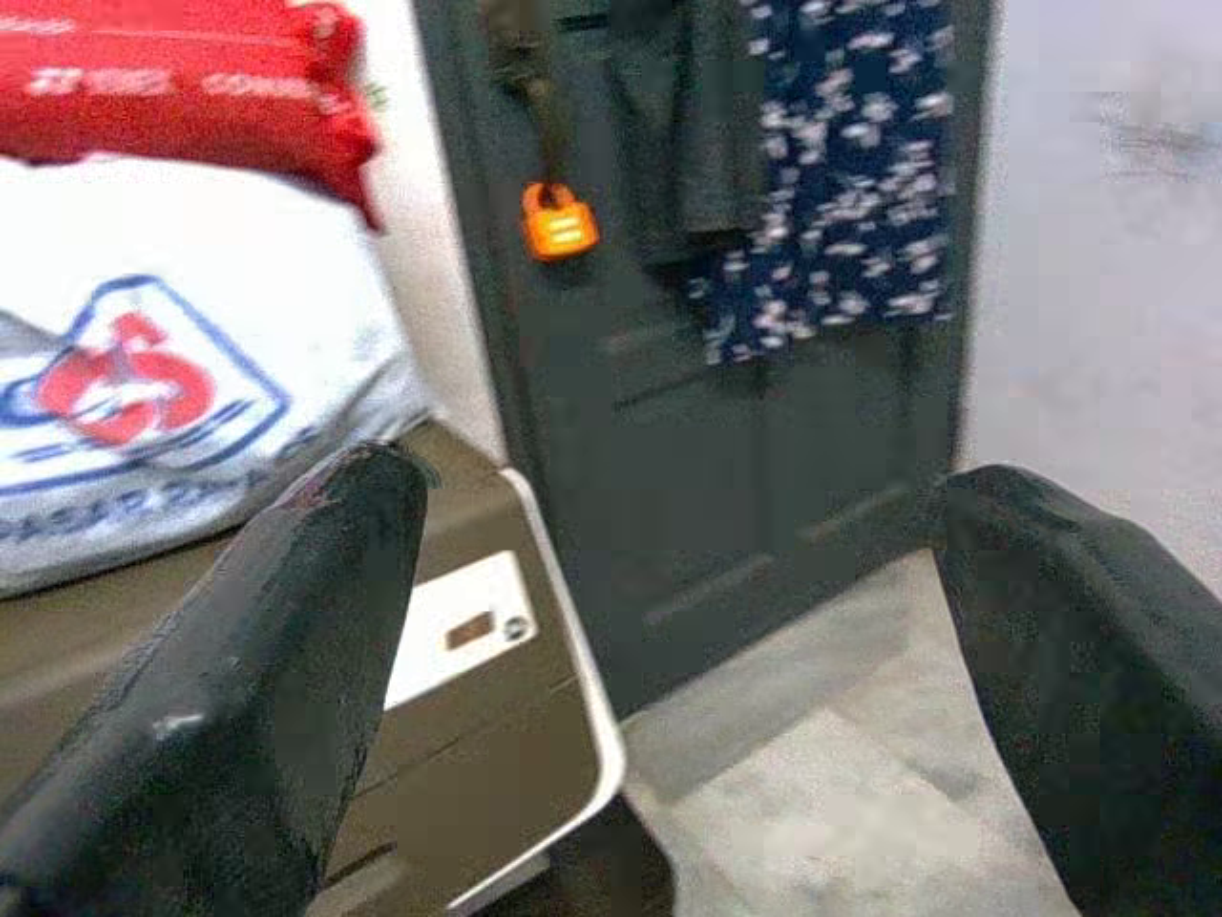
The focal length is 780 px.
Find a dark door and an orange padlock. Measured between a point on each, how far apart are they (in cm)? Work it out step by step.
Dark door: at (764, 383), depth ≈ 105.2 cm
Orange padlock: at (556, 218), depth ≈ 80.4 cm
Gap in the image plane ≈ 30.3 cm
Depth gap = 105.2 − 80.4 = 24.8 cm
Straight-line distance = √(gap in the image plane² + depth gap²) = √(30.3² + 24.8²) = 39.2 cm
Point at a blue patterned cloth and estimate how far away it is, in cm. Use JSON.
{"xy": [850, 161], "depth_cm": 95.5}
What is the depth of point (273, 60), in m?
0.46
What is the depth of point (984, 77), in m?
1.08
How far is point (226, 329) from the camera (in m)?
0.42
